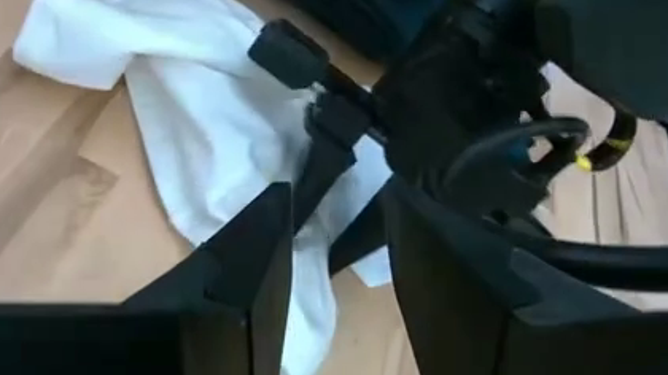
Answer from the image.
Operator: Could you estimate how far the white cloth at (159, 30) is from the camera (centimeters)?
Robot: 26
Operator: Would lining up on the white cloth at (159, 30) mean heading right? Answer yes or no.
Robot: No.
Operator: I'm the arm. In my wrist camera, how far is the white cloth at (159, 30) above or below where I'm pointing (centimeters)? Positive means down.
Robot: -1
